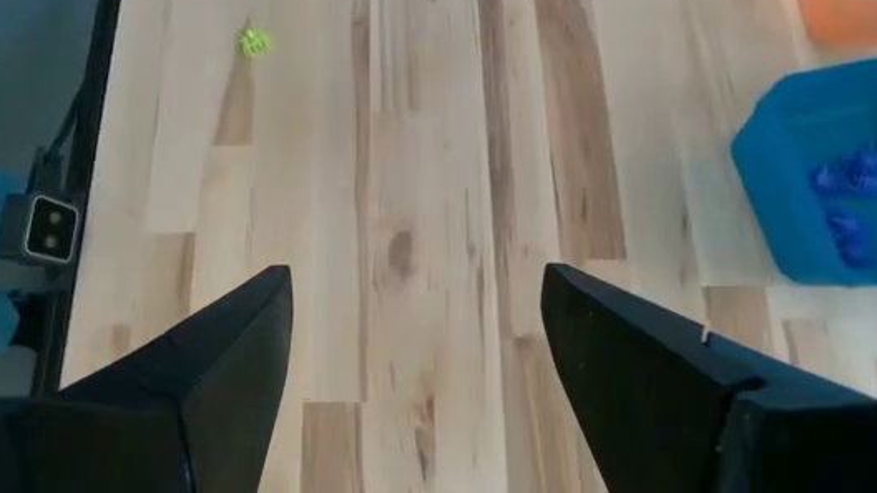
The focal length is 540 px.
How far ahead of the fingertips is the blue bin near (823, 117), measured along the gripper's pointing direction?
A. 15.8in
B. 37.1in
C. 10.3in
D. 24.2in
C
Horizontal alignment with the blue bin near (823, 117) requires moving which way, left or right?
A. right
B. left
A
